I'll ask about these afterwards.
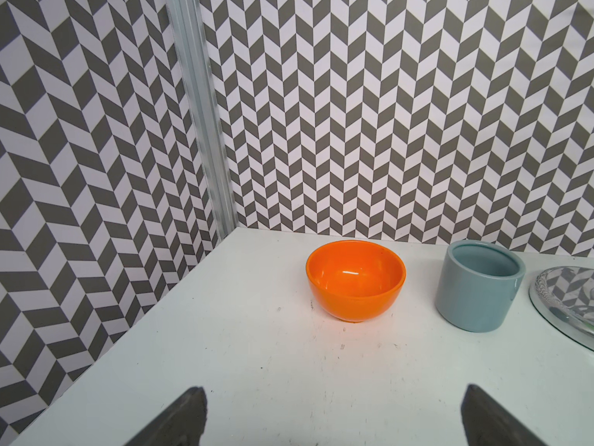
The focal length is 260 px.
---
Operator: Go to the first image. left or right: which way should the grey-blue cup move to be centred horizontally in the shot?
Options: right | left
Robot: left
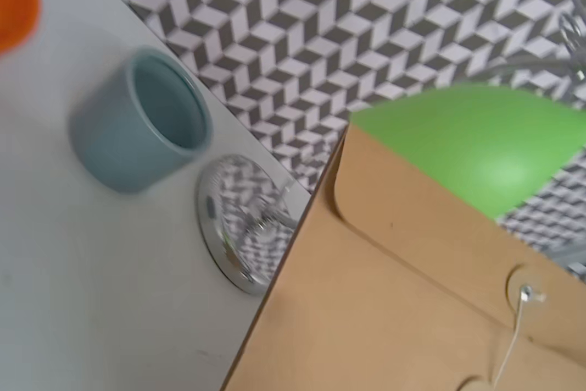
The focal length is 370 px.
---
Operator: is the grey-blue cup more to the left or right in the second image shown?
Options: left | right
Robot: left
